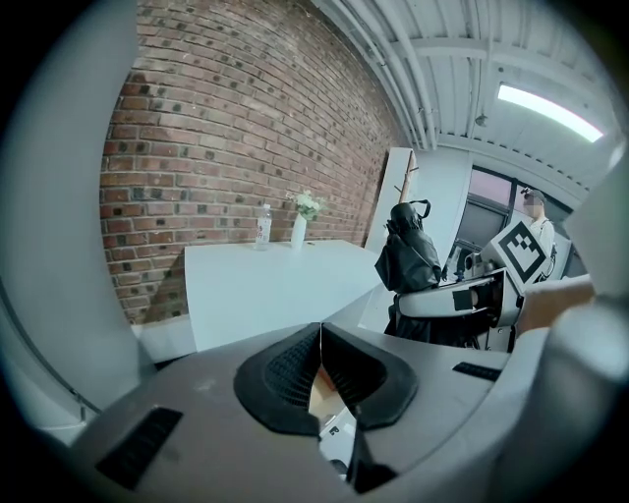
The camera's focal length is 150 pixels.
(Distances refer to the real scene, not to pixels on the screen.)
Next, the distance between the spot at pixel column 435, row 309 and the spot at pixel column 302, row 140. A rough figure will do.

97 cm

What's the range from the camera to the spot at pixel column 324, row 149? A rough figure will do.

89 cm

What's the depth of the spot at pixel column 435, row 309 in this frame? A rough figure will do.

12 cm

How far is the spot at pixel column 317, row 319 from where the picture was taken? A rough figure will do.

36 cm

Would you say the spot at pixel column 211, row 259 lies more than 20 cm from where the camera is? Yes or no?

yes

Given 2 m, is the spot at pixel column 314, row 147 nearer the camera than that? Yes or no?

yes

